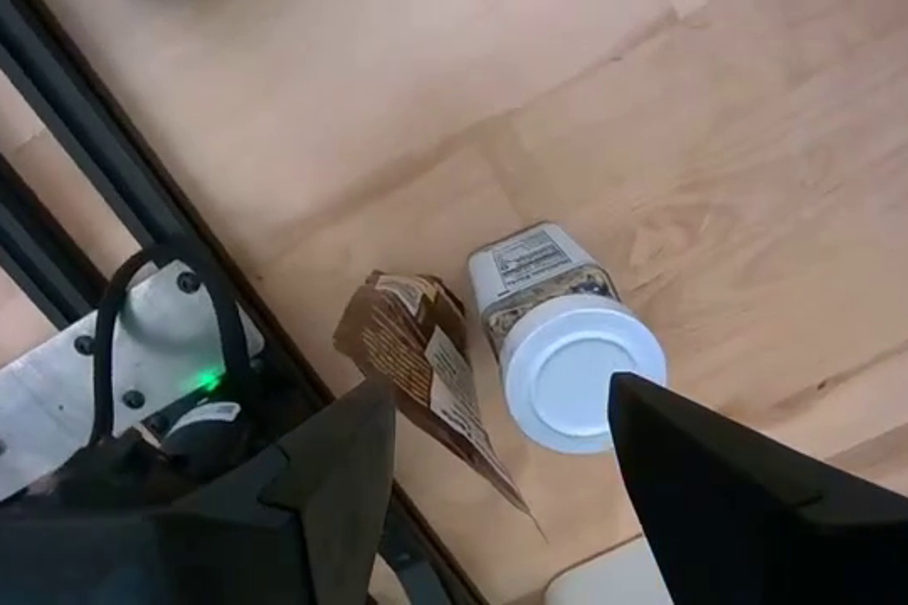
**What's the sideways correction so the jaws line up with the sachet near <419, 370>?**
left by 1.8 cm

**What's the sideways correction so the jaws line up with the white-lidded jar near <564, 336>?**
right by 2.1 cm

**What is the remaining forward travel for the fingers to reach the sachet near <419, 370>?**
approx. 4.2 cm

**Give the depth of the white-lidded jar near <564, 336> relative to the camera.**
approx. 14.4 cm

